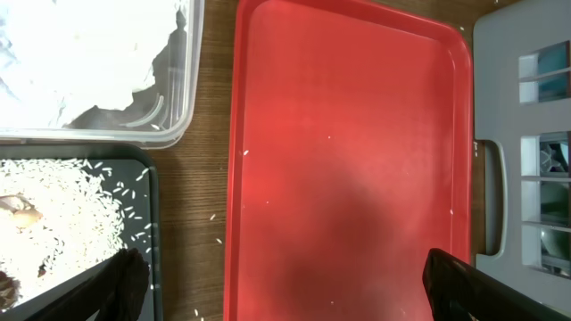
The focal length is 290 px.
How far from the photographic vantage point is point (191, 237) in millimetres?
257

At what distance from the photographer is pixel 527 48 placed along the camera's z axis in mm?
330

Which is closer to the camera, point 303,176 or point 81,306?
point 81,306

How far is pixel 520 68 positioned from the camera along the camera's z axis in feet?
1.105

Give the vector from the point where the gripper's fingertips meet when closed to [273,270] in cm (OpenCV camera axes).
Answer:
(-1.1, 7.2, 18.5)

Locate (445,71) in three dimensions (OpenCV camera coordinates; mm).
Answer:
(202, -114, 364)

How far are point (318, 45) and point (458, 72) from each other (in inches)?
7.77

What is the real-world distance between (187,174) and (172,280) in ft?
0.305

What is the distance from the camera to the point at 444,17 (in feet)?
1.210

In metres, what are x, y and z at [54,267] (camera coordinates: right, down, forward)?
(-0.174, 0.080, 0.216)

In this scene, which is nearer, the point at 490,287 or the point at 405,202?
the point at 490,287

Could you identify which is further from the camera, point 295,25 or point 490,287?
point 295,25

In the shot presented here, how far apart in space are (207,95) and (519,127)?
35.6cm

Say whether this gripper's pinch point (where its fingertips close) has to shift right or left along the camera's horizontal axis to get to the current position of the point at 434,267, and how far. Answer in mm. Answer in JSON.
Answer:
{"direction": "right", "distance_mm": 47}

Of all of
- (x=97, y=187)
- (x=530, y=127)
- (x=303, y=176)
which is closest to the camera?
(x=97, y=187)

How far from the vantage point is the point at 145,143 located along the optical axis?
0.242 metres

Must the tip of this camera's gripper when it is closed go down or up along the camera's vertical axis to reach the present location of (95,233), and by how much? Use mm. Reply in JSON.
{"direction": "down", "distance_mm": 23}

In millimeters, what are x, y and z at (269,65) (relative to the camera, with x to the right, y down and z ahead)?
(-16, -94, 283)

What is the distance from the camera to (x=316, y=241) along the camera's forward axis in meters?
0.297

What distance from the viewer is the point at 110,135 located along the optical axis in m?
0.225

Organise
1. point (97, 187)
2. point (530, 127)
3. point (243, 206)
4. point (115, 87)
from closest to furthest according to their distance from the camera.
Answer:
point (115, 87) → point (97, 187) → point (243, 206) → point (530, 127)

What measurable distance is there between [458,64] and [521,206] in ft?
0.617

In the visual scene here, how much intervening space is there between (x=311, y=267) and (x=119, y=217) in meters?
0.184

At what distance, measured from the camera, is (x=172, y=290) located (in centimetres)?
25.0

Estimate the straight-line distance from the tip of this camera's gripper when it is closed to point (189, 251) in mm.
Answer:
187

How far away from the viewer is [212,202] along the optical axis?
264 mm
